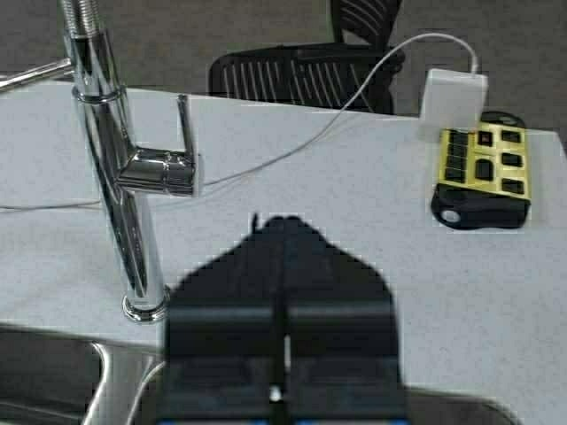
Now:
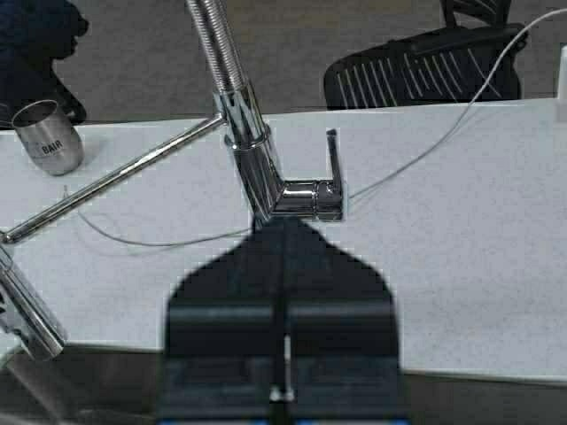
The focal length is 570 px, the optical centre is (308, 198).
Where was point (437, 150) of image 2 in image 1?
[305, 149]
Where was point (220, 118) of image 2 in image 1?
[68, 63]
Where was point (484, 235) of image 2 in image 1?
[337, 235]
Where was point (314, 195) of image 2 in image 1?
[166, 165]
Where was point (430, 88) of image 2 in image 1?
[311, 96]
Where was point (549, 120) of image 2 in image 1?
[413, 137]
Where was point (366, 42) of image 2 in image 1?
[259, 45]
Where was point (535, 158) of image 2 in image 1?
[395, 170]
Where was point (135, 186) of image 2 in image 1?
out of view
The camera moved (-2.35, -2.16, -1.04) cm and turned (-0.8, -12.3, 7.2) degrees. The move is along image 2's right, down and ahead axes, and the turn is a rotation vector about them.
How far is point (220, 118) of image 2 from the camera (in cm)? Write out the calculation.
In image 1: (68, 63)
Lens distortion: small
Corrected for the turn = (68, 63) rotated by (0.8, 12.3, -7.2) degrees = (187, 86)
Disparity in x = 187 − 220 = -33 px
Pixels from centre = 187 − 308 = -121 px
Depth = (focal length × move right − pixels from centre × move ahead) / disparity = (570 × (-2.35) − (-121) × (-1.04)) / (-33) = (-1339.5 − 125.84) / (-33) = -1465.34 / (-33) = 44.4 cm
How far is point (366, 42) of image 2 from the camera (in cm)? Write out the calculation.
In image 1: (259, 45)
Lens distortion: small
Corrected for the turn = (259, 45) rotated by (0.8, 12.3, -7.2) degrees = (362, 36)
Disparity in y = 36 − 42 = -6 px, too small to triangulate
Depth ≈ 269.5 cm
